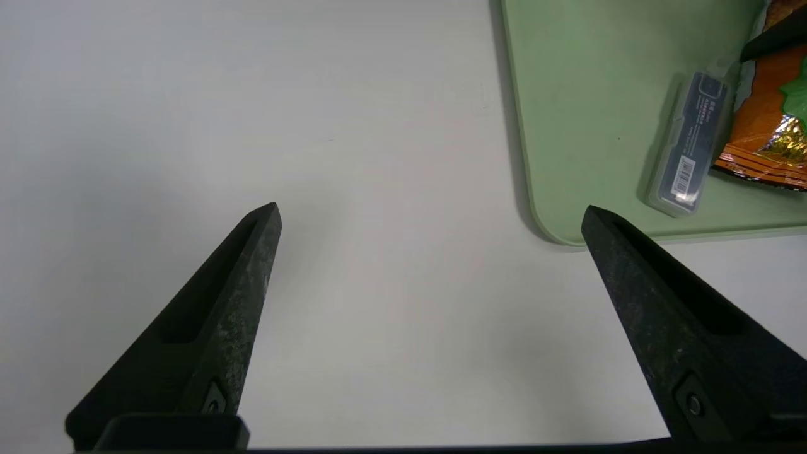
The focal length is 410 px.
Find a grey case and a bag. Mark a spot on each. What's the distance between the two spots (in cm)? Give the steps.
Grey case: pixel (690, 145), depth ≈ 31.9 cm
Bag: pixel (765, 133), depth ≈ 30.4 cm
Gap in the image plane ≈ 4.6 cm
Depth gap = 31.9 - 30.4 = 1.5 cm
Distance = sqrt(gap in the image plane^2 + depth gap^2) = sqrt(4.6^2 + 1.5^2) = 4.8 cm
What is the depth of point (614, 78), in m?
0.341
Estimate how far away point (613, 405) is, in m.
0.291
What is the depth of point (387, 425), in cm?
27.2
